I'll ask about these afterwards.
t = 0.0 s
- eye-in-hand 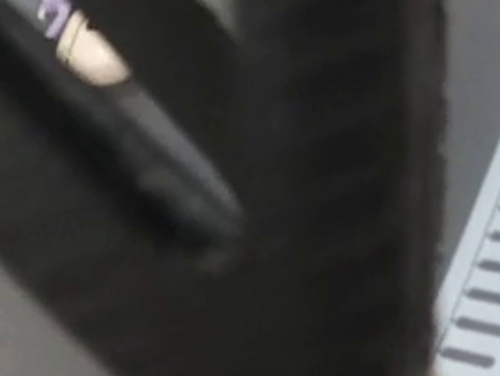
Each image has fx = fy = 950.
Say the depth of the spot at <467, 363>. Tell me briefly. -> Approximately 29.5 cm.
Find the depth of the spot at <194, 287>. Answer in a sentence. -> It's roughly 5.6 cm from the lens.
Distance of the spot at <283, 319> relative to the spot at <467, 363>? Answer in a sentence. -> My estimate is 25.2 cm.
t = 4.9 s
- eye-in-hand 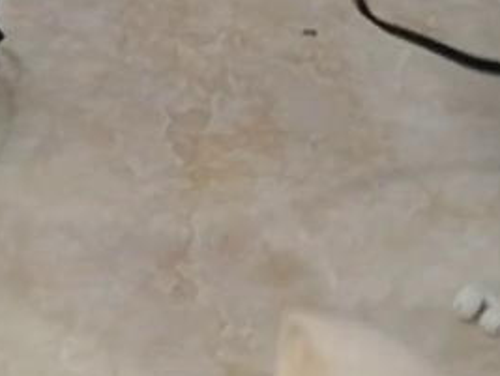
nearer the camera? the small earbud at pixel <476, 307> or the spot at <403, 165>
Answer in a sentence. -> The small earbud at pixel <476, 307> is nearer the lens.
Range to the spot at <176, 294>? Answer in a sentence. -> That's 46.5 cm.
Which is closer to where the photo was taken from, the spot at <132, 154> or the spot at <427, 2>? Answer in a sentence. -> I'd say the spot at <132, 154>.
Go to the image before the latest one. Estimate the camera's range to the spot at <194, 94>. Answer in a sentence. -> It's roughly 10.5 cm from the lens.
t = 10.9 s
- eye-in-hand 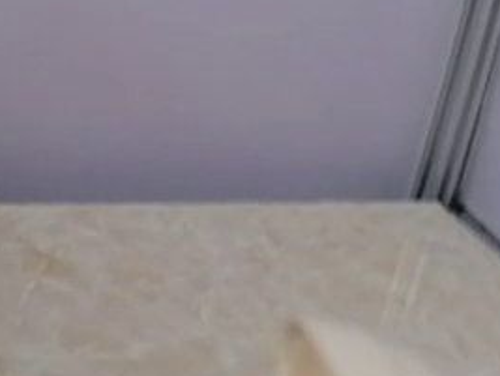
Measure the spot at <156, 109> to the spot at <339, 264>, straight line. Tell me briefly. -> Straight line: 20.7 cm.
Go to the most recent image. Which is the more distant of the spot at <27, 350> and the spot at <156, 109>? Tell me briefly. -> The spot at <156, 109>, by depth.
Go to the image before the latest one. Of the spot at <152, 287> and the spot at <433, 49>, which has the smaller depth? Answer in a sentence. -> The closer one is the spot at <152, 287>.
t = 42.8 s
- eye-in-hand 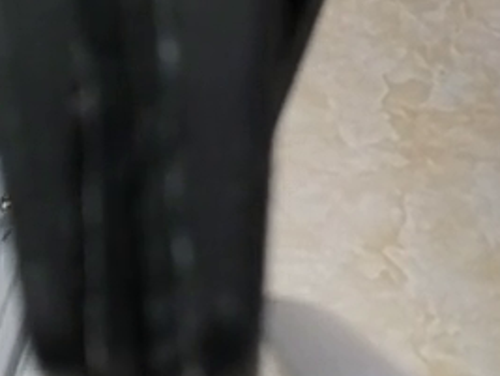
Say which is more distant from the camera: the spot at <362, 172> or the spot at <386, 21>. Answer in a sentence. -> The spot at <386, 21>, it's more distant.
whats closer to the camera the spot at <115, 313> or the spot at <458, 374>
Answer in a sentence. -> The spot at <115, 313> is closer to the camera.
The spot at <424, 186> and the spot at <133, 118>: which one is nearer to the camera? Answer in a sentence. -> The closer one is the spot at <133, 118>.
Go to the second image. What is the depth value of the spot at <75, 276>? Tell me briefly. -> 47.4 cm from the camera.
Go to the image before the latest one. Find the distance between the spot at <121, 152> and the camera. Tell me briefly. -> Approximately 82.5 cm.
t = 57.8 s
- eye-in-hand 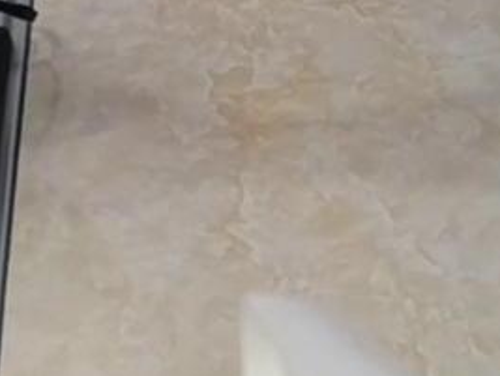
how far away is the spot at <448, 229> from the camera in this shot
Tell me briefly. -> 45.3 cm from the camera.
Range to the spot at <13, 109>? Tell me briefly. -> Somewhere near 58.6 cm.
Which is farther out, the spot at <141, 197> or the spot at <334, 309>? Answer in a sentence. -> I think the spot at <141, 197>.
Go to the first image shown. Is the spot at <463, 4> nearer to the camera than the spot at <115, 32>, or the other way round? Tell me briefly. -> The spot at <115, 32>, I think.
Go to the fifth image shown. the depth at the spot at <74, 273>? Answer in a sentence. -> That's 46.9 cm.
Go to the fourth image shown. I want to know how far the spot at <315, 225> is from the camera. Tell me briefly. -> 47.6 cm or so.
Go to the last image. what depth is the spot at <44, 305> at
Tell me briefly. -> Depth: 45.4 cm.
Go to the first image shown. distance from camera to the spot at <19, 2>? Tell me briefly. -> 53.0 cm.
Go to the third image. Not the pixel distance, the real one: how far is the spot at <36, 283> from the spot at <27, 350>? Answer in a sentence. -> My estimate is 8.1 cm.
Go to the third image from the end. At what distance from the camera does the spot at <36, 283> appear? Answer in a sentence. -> I'd estimate 64.6 cm.
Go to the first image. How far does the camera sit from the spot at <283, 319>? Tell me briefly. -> 5.6 cm from the camera.
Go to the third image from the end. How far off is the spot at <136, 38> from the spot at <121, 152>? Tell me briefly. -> ~10.5 cm
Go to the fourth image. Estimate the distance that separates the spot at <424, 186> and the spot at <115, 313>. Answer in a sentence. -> My estimate is 45.4 cm.
